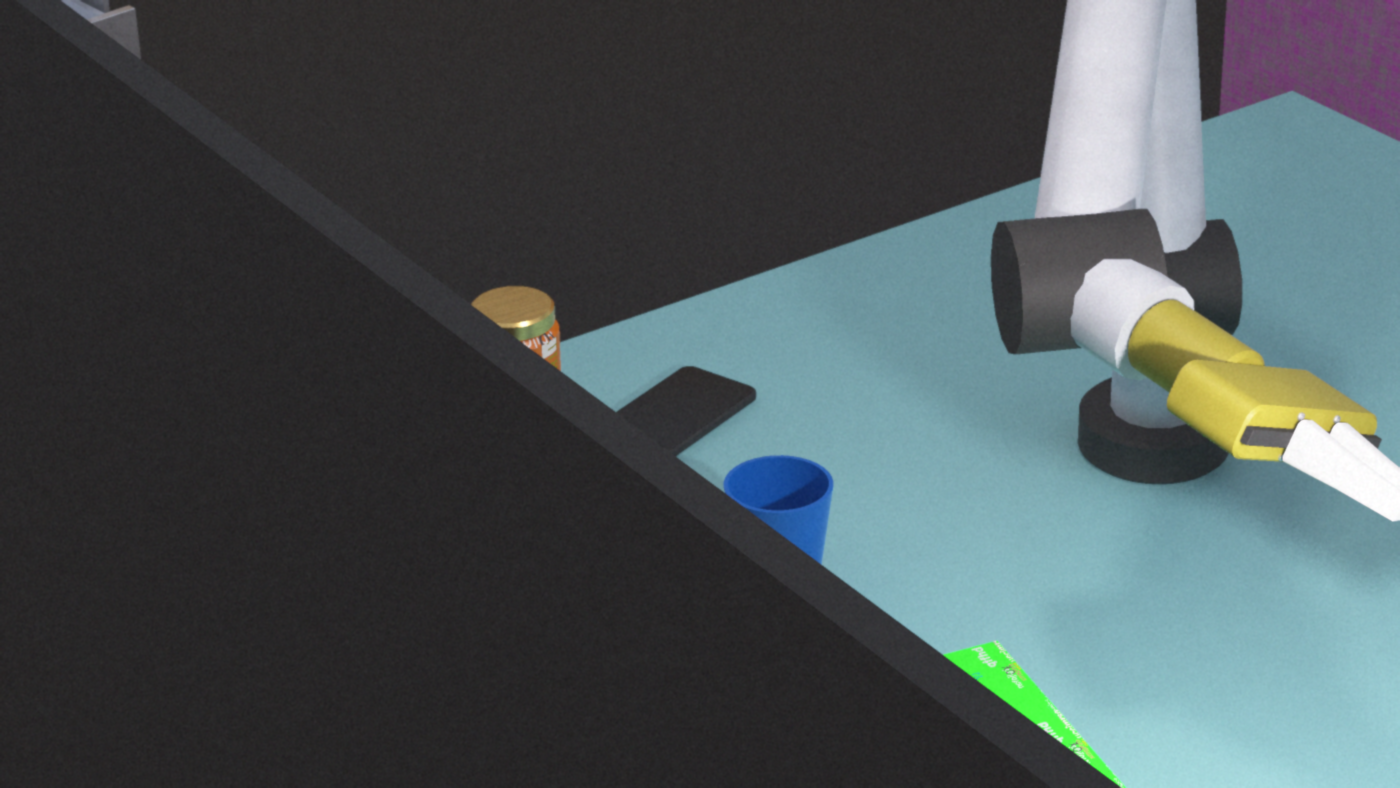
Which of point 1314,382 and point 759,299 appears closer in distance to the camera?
point 1314,382

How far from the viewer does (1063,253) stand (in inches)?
75.42

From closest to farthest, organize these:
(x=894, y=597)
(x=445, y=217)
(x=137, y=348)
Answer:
(x=137, y=348) → (x=894, y=597) → (x=445, y=217)

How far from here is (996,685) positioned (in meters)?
1.886

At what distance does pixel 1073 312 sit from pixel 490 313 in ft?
1.601

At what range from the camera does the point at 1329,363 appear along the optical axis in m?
2.400

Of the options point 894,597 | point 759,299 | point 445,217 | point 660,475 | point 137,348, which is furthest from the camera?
point 445,217

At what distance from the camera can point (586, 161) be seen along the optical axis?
4544 millimetres

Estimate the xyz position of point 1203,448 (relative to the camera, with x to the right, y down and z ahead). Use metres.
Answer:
(0.355, 0.038, 2.246)

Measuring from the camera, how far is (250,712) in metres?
1.790

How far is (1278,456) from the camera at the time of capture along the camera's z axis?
1813mm

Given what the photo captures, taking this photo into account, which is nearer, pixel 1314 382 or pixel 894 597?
pixel 1314 382

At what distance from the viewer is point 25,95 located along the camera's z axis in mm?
1792

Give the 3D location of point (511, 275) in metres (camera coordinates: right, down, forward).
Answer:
(-0.251, -0.158, 4.247)

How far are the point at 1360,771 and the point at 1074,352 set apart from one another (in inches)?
21.51

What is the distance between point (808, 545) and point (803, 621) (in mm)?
869

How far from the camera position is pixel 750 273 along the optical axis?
4.237 meters

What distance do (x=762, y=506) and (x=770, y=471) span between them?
0.026 m

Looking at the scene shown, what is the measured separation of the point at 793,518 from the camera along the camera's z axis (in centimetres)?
207.9

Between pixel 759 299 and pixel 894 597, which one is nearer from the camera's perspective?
pixel 894 597

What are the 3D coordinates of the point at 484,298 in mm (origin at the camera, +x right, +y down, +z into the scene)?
(-152, -67, 2253)

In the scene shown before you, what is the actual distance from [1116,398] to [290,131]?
8.458 feet

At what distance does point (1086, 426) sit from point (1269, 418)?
48.1cm
